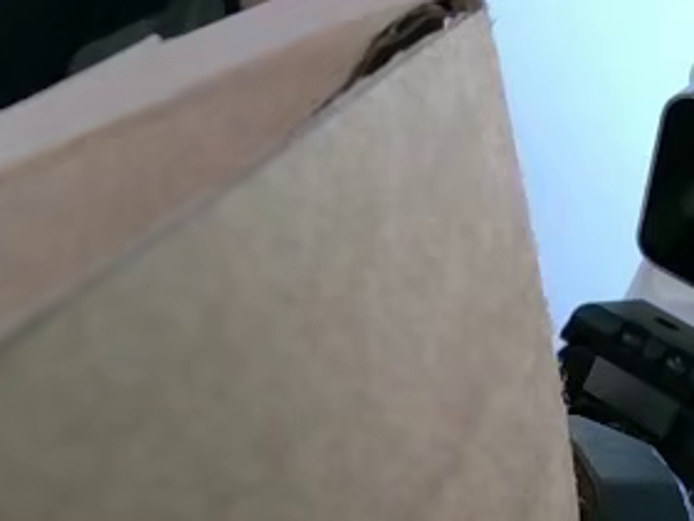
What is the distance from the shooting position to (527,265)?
0.210 feet

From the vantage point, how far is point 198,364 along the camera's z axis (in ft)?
0.165

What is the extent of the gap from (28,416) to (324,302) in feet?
0.057

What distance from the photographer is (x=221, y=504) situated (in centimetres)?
5.0

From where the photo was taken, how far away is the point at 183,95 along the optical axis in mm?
63

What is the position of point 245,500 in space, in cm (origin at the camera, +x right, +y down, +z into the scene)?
(-0.5, 1.2, 5.0)

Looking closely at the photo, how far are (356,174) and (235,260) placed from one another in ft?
0.033

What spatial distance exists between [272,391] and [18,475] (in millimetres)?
14

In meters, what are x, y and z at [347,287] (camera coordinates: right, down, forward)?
(0.000, 0.002, 0.057)

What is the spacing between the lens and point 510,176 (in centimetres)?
6.5

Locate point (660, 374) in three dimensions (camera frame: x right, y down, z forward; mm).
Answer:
(60, 22, 181)

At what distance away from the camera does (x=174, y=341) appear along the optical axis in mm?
50

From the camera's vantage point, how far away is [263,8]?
8.5 cm

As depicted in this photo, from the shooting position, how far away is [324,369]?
0.180ft

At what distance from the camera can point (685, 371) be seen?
0.586 ft
